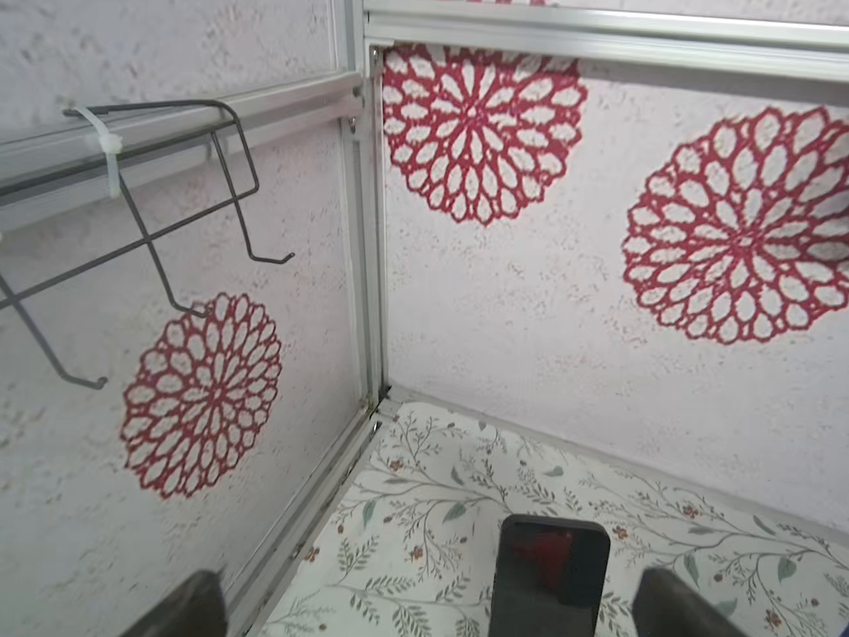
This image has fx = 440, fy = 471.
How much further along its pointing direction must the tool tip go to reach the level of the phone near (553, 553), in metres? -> Looks like 0.13 metres.
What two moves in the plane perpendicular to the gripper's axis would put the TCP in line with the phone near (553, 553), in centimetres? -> Move 7 centimetres to the right and 16 centimetres down.
